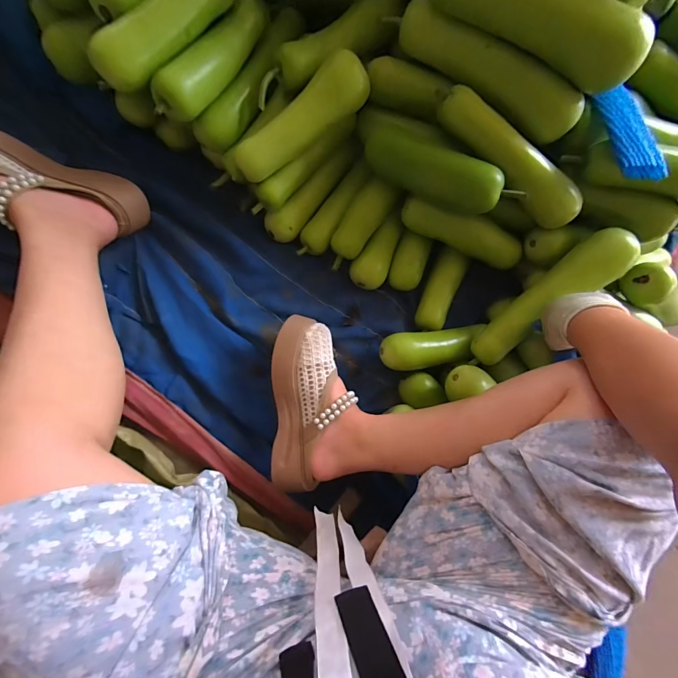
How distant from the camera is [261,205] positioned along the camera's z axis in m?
0.534

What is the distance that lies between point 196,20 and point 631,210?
0.632 meters

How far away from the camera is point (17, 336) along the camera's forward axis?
0.370m

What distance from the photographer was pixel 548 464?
0.330m

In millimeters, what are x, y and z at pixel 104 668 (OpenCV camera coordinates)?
(-175, 246, 263)

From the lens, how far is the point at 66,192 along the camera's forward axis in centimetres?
46.4

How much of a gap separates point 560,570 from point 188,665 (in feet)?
1.069

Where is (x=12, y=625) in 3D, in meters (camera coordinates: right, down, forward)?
(-0.233, 0.204, 0.251)

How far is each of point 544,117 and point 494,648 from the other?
22.97 inches

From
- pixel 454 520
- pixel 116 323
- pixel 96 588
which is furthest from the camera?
pixel 116 323

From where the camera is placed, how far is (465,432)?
404mm

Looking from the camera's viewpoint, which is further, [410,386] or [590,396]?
[410,386]

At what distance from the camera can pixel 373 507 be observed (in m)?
0.552

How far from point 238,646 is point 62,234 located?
0.500m

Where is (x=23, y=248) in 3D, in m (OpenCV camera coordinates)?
(-0.386, -0.111, 0.431)

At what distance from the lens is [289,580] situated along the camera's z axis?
36.0cm

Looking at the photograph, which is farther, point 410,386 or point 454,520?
point 410,386

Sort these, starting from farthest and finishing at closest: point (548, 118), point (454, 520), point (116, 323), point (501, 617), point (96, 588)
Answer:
point (116, 323) > point (548, 118) > point (454, 520) > point (501, 617) > point (96, 588)

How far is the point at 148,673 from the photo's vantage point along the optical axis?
0.268 meters

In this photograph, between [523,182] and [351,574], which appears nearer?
[351,574]

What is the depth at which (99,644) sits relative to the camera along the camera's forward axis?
0.264 metres

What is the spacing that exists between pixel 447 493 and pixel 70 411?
39.3 centimetres

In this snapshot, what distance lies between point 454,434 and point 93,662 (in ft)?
1.229
